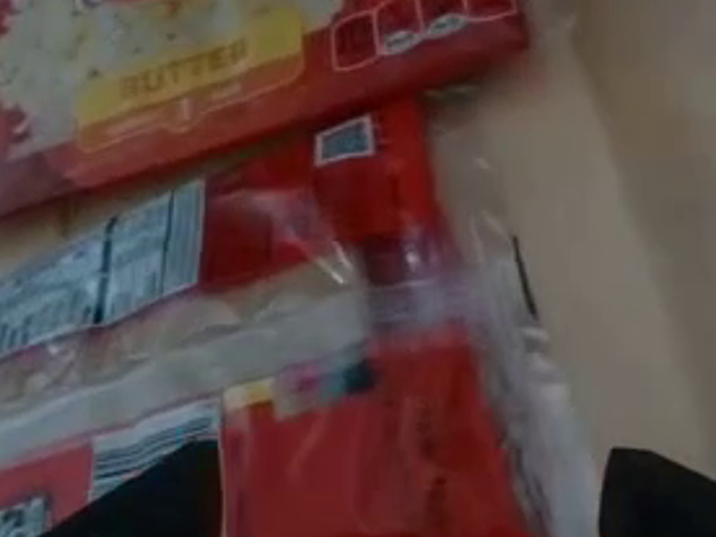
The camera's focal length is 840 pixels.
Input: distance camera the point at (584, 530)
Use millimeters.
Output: 145 mm
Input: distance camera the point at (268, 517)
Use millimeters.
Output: 139 mm
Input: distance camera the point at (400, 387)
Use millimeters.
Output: 143 mm
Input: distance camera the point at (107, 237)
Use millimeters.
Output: 196 mm
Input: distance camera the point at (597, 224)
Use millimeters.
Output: 167 mm
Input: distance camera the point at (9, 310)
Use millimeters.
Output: 194 mm
